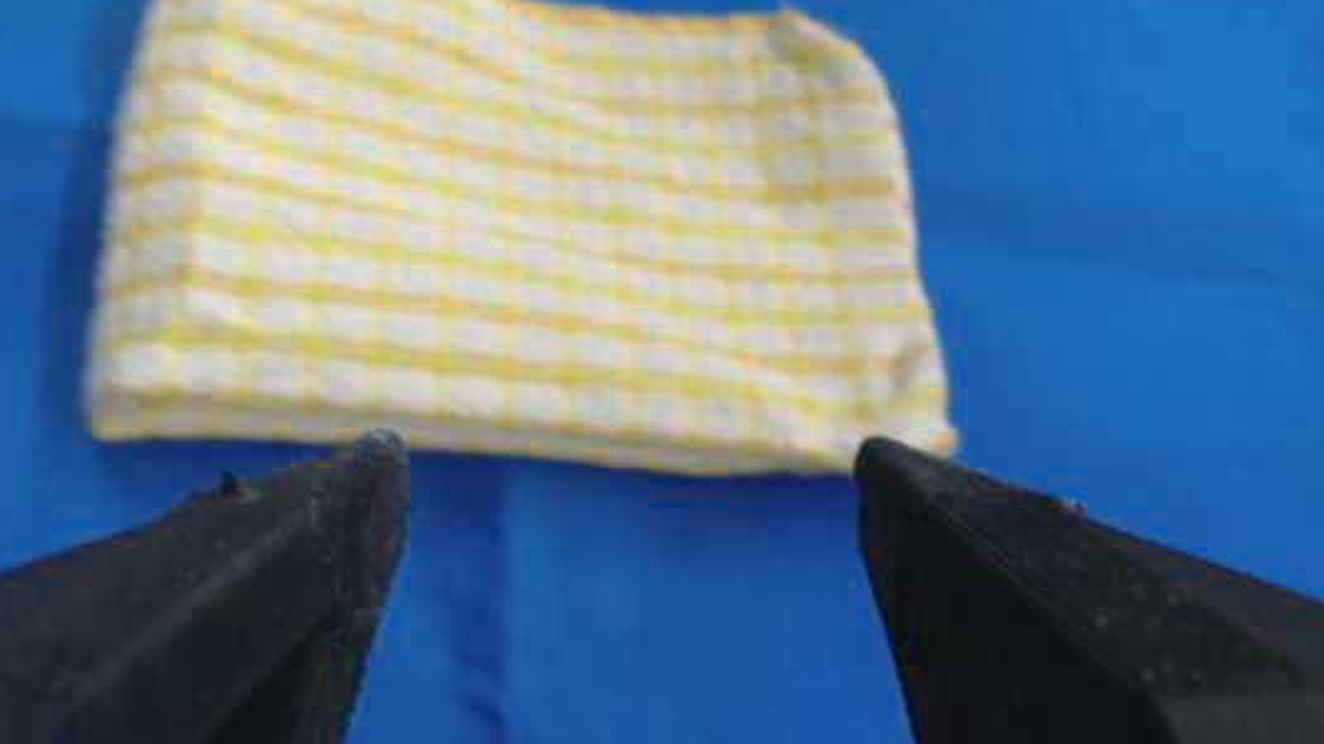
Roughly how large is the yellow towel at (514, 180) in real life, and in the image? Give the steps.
Actual size ~ 18.2 cm
Opposite edges: (116, 157), (908, 204)
Size in the image = sqrt((908 - 116)**2 + (204 - 157)**2) = 793 px
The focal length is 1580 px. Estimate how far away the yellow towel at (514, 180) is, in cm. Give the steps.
Distance from the camera = focal length * actual size / size in the image = 1580 * 18.2 / 793 = 36.3 cm
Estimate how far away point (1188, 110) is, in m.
0.445
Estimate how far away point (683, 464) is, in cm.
34.0
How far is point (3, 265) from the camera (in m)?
0.333
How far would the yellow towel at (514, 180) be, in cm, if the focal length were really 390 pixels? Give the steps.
Distance from the camera = focal length * actual size / size in the image = 390 * 18.2 / 793 = 9.0 cm
